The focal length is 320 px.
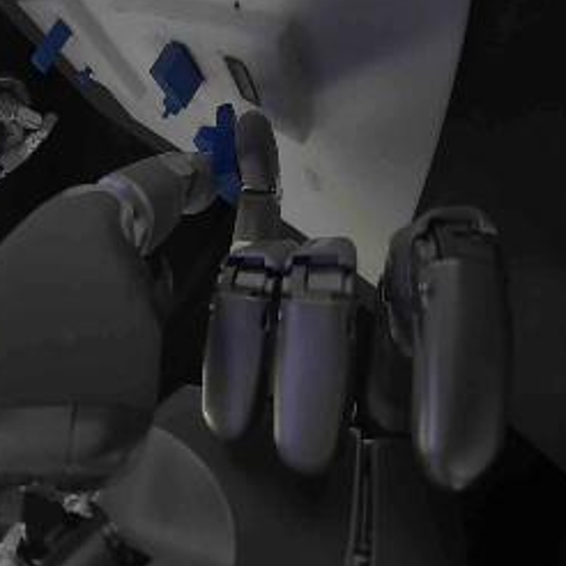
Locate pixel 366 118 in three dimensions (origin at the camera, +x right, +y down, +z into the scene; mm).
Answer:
(33, -46, 108)

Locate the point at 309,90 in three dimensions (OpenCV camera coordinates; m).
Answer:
(0.013, -0.059, 0.115)

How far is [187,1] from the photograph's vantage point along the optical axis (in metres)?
0.102

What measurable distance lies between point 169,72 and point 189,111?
0.364ft

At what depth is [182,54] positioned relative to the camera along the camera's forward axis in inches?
4.76

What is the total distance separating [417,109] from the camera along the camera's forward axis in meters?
0.089

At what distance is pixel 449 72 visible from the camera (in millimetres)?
71

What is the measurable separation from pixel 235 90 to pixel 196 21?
0.112 ft

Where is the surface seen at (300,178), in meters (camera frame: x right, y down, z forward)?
(0.012, -0.052, 0.194)

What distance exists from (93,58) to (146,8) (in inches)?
5.80

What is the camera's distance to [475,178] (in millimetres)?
101

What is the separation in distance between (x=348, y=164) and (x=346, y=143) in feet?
0.047

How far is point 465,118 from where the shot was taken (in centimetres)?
8.2

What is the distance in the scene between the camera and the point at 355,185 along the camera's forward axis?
0.156m

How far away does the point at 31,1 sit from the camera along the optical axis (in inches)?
6.47

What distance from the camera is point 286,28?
88mm
